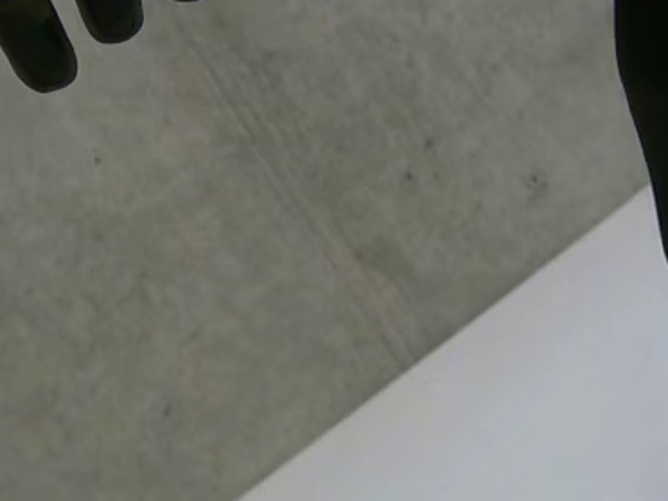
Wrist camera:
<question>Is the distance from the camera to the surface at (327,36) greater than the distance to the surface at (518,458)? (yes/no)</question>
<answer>Yes.</answer>
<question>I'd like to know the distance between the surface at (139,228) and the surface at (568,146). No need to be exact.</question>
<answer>Going straight from the surface at (139,228) to the surface at (568,146) covers 44 cm.</answer>
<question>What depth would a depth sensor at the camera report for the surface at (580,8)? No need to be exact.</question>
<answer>Seen from the camera, the surface at (580,8) lies at a depth of 74 cm.</answer>
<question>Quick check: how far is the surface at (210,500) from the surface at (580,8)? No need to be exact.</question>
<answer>The distance from the surface at (210,500) to the surface at (580,8) is 61 cm.</answer>
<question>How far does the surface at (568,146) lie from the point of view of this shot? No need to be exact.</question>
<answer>From the lens, the surface at (568,146) is about 73 cm away.</answer>
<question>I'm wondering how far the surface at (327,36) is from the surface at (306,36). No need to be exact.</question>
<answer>The distance separating the surface at (306,36) and the surface at (327,36) is roughly 2 cm.</answer>
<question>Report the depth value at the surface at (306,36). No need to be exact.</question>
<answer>The z-distance from the camera to the surface at (306,36) is 66 cm.</answer>
